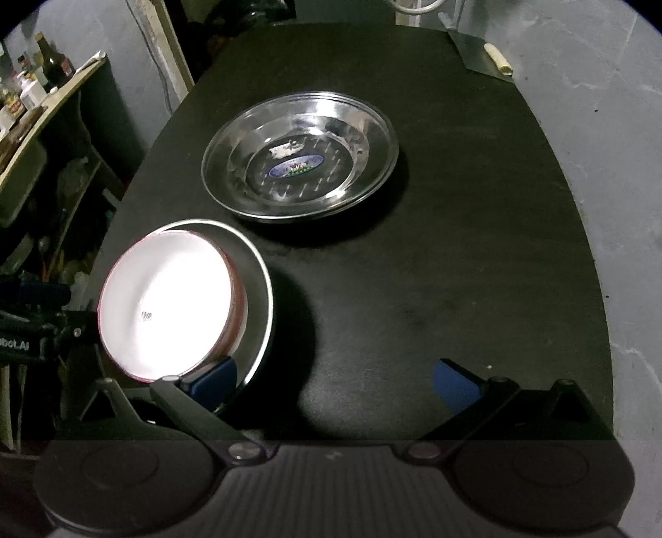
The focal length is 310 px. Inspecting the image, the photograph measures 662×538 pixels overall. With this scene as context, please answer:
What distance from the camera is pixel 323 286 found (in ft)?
0.701

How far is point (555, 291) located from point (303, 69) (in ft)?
1.291

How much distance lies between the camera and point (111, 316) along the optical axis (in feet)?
0.456

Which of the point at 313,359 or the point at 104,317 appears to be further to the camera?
the point at 313,359

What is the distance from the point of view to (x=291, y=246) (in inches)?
8.94

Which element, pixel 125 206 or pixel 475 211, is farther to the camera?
pixel 125 206

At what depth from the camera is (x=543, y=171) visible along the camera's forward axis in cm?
25.2

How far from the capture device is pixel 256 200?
0.225 meters

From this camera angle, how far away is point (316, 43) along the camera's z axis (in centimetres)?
37.7

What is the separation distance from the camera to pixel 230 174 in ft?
0.780

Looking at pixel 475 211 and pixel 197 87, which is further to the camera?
pixel 197 87

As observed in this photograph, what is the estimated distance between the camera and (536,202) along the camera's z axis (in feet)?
0.774

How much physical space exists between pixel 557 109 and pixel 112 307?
0.454 metres

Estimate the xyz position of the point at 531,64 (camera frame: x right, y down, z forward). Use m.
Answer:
(0.265, -0.301, 0.270)

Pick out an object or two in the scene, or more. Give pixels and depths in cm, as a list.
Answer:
- steel bowl [259, 290]: 15.4 cm
- white bowls [166, 302]: 14.0 cm
- pale handle [499, 58]: 32.8 cm

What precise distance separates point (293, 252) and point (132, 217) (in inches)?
7.15

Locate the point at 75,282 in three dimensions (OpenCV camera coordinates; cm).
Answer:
(-90.7, -1.6, 78.3)

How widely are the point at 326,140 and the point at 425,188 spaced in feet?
0.328
